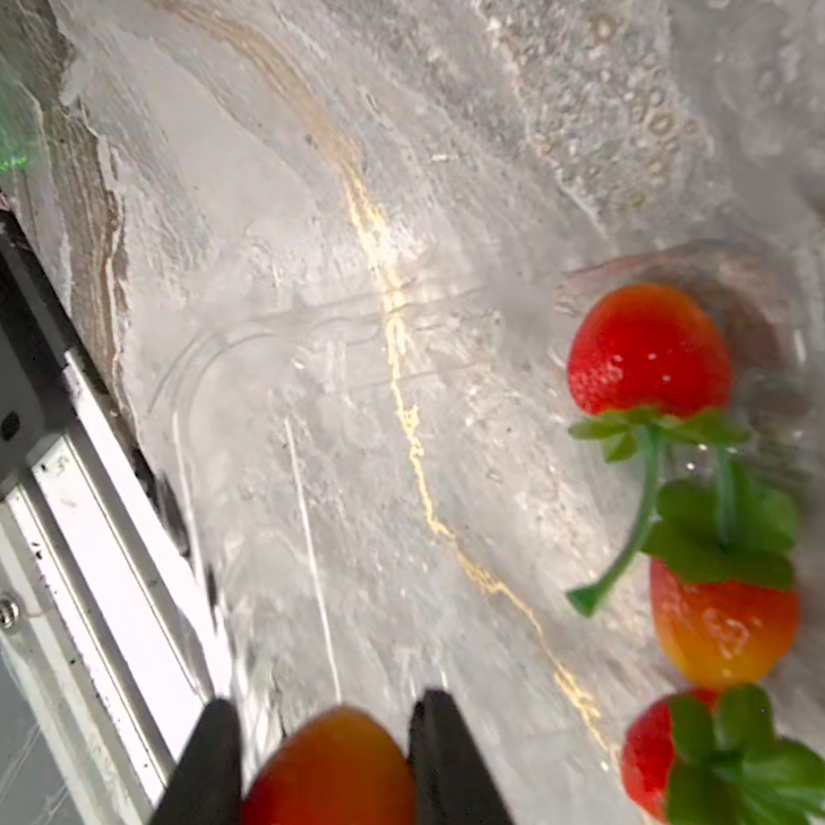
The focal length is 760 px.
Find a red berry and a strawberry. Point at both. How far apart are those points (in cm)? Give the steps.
Red berry: at (652, 359), depth ~ 13.1 cm
Strawberry: at (327, 811), depth ~ 7.4 cm
Difference in the image plane ~ 6.7 cm
Depth difference = 13.1 - 7.4 = 5.7 cm
Straight-line distance = sqrt(difference in the image plane**2 + depth difference**2) = sqrt(6.7**2 + 5.7**2) = 8.8 cm
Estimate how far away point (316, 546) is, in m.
0.193
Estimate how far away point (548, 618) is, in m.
0.163
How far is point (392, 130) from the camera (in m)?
0.172
